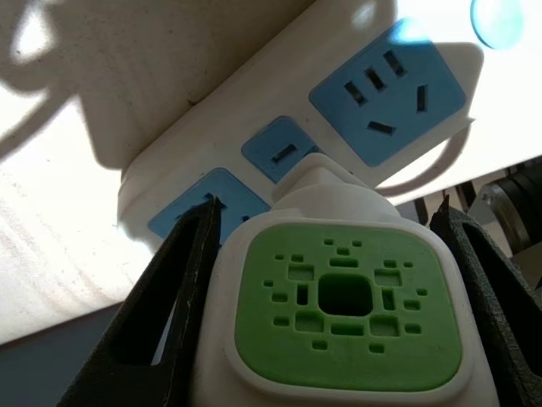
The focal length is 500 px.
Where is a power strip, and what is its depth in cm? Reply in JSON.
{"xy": [352, 92], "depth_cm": 14.9}
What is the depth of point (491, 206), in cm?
47.2
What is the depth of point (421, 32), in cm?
14.2
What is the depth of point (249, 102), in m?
0.152
